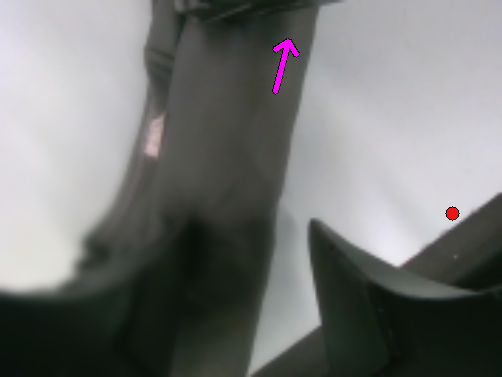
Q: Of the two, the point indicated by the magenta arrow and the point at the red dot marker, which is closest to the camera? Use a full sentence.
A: Of the point indicated by the magenta arrow and the point at the red dot marker, the lower depth value goes to the point indicated by the magenta arrow.
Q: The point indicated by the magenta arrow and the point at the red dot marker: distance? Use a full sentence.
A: As the crow flies, the point indicated by the magenta arrow to the point at the red dot marker is 5.1 in.
